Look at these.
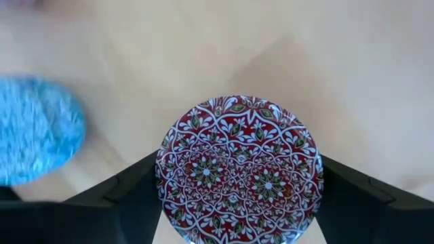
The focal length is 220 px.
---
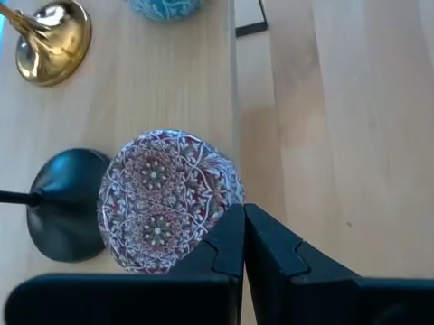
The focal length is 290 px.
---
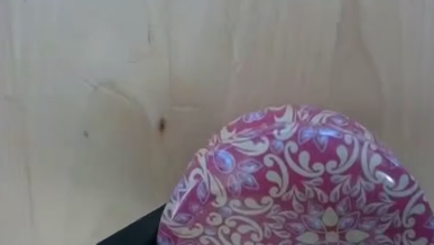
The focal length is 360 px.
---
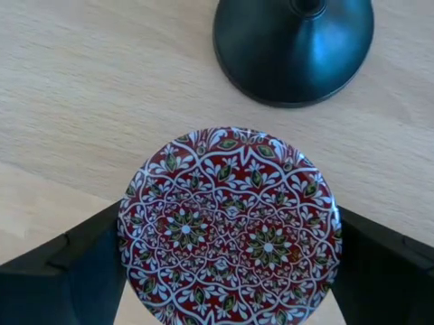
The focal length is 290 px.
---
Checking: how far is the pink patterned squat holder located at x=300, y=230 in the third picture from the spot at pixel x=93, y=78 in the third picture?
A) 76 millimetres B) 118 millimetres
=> A
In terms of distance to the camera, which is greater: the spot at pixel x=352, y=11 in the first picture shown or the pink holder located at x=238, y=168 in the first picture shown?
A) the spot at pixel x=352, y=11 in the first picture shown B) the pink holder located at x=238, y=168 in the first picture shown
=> A
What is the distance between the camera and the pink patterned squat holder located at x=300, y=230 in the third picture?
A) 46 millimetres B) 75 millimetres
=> B
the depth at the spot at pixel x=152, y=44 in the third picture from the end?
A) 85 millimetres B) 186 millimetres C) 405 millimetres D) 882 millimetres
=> B
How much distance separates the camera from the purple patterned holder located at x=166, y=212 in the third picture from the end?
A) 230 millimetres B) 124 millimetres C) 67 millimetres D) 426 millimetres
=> B
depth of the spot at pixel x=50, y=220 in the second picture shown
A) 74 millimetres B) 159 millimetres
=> B
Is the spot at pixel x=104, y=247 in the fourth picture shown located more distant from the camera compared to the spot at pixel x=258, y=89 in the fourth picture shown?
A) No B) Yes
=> A
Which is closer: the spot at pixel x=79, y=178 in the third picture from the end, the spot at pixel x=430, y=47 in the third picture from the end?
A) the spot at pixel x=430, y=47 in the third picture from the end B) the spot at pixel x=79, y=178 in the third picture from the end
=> B
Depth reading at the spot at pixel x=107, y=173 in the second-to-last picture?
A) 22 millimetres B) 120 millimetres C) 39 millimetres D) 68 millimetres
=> B
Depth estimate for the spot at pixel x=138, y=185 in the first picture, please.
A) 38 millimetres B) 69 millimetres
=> B
